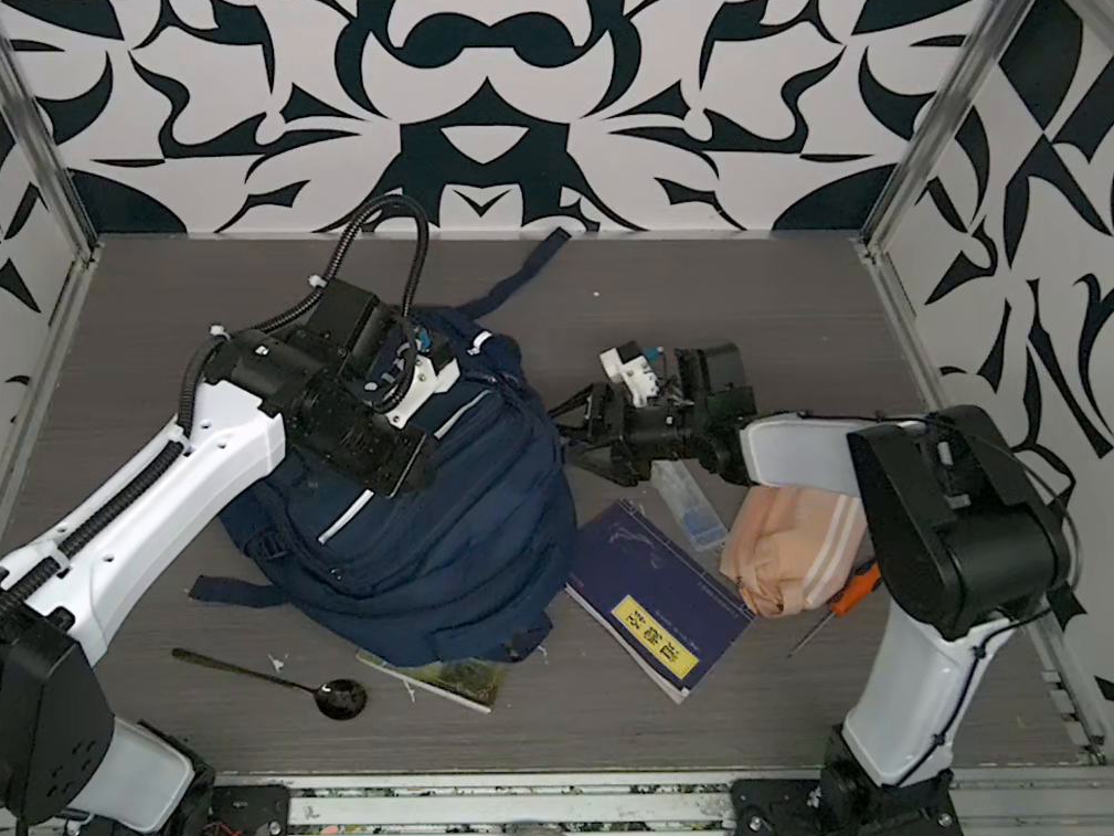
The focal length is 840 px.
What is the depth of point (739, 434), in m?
0.749
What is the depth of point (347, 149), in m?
1.175
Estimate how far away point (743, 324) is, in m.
1.147
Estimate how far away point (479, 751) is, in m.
0.804
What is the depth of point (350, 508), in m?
0.814
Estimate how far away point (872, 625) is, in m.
0.884
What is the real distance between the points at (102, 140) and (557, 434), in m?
0.756
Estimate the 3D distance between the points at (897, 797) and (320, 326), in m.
0.572
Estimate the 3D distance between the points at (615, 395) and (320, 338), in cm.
37.3
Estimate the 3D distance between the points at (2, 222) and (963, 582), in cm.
108.9
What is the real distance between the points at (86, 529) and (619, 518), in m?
0.640
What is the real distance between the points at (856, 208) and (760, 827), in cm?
88.1
